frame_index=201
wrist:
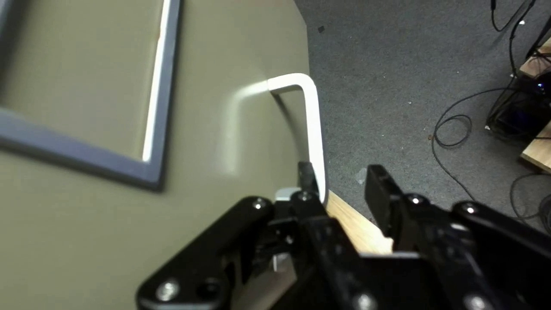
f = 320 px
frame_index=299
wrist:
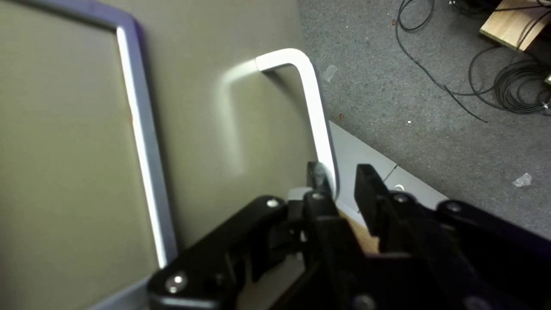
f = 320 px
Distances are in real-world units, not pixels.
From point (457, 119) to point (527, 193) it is 0.32 meters.
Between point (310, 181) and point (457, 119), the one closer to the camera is point (310, 181).
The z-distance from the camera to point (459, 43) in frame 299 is 1.10 meters.
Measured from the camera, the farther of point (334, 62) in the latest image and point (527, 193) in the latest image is point (334, 62) in the latest image.
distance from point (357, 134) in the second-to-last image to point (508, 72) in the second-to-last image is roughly 0.61 meters
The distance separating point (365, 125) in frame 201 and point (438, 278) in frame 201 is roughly 1.35 meters.
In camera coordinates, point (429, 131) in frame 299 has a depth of 1.16 meters.
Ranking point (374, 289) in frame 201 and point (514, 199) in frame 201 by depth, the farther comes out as point (514, 199) in frame 201.
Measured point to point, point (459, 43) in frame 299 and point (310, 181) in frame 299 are 1.20 meters apart.
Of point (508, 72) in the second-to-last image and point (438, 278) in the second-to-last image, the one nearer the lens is point (438, 278) in the second-to-last image.
